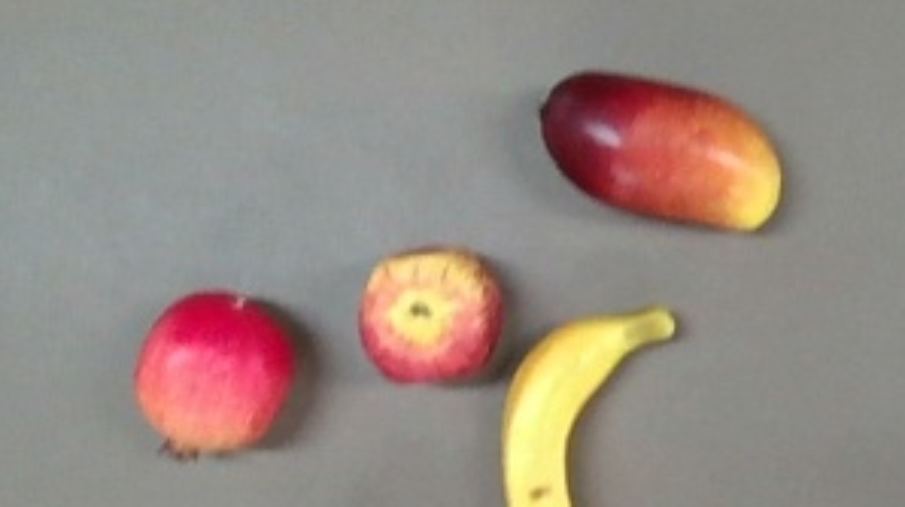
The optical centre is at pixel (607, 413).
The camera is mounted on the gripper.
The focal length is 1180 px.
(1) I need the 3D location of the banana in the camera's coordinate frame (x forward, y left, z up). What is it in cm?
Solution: 58.2, 1.3, 3.0
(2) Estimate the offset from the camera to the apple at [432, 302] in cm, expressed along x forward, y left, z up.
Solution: 55.6, 8.3, 5.3
